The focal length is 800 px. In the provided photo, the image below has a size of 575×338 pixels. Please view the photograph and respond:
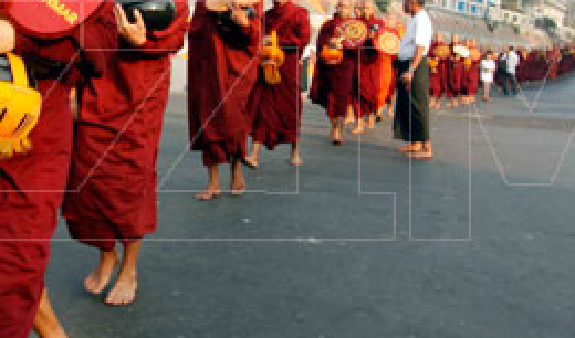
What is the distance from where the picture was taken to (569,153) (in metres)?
9.23

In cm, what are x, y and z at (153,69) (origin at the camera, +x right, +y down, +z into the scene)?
(-57, -43, 336)

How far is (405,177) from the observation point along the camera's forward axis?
7.15m

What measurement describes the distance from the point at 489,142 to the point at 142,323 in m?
7.85

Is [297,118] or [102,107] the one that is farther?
[297,118]

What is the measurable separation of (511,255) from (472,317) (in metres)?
1.16

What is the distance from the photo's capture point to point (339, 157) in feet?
26.9

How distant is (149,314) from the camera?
3.30m

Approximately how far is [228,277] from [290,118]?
3.28m

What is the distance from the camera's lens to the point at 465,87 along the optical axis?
1972cm

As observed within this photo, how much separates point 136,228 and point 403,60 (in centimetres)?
603

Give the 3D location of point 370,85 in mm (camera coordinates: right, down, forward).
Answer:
(1038, -1085, 10373)

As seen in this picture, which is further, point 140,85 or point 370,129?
point 370,129

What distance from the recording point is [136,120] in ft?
10.9

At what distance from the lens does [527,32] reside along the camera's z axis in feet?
193

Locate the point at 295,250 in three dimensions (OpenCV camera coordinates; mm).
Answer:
(32, 440, 4400)

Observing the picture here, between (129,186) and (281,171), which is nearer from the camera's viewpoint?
(129,186)

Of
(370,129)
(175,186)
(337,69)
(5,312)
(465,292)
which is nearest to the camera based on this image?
(5,312)

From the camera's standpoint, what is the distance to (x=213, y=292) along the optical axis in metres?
3.61

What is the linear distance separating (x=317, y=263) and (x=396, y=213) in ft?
4.81

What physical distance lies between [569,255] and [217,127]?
2.34m

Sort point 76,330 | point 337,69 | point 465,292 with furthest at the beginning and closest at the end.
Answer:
1. point 337,69
2. point 465,292
3. point 76,330

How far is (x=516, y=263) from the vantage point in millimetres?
4376
